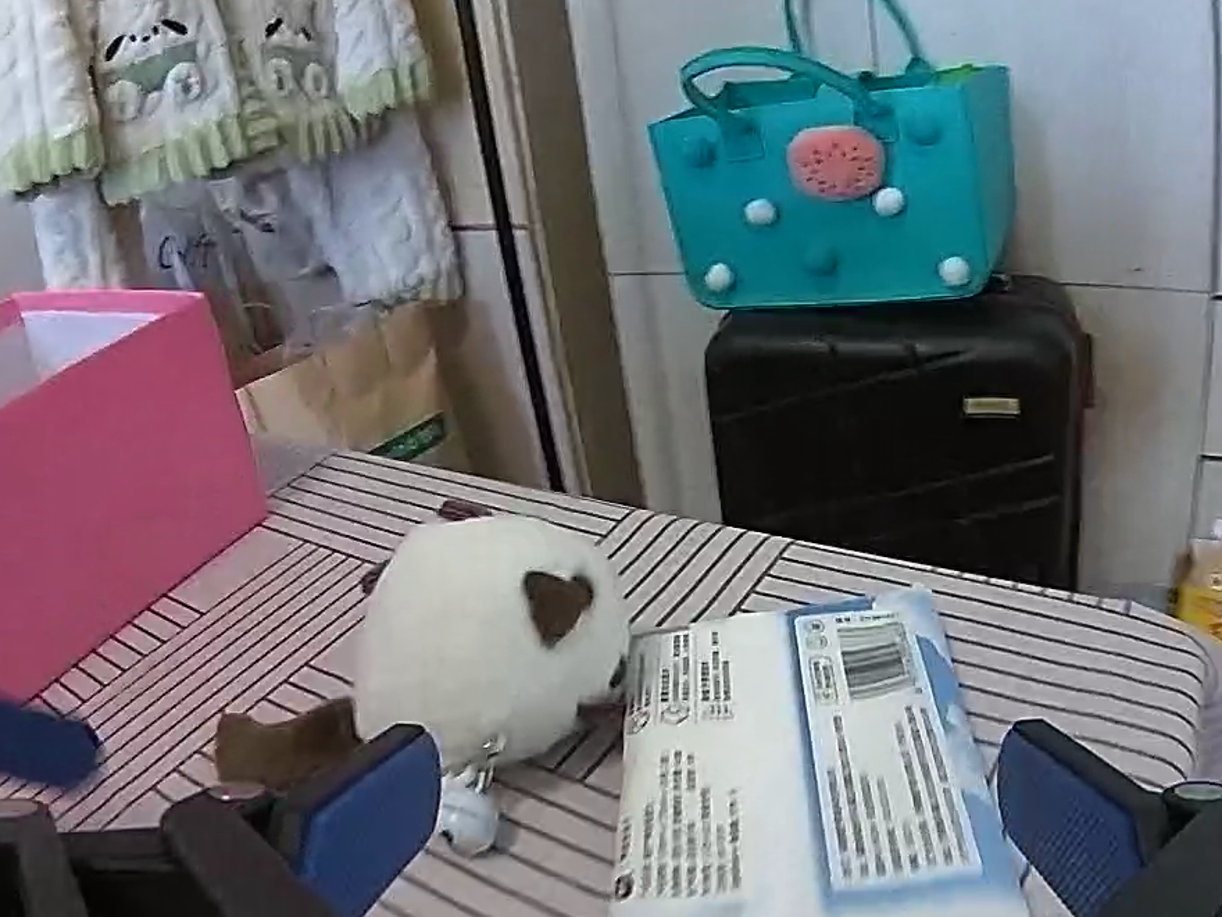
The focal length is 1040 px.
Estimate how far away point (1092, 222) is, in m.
0.997
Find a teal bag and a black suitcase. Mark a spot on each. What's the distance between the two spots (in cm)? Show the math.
Teal bag: at (813, 185), depth ≈ 88.8 cm
Black suitcase: at (913, 430), depth ≈ 93.6 cm
Offset across the image ≈ 23.4 cm
Depth offset = 93.6 − 88.8 = 4.8 cm
Total distance = √(offset across the image² + depth offset²) = √(23.4² + 4.8²) = 23.9 cm
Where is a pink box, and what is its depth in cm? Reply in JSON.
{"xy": [10, 486], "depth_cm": 32.6}
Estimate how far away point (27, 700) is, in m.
0.342
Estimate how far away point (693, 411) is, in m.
1.291
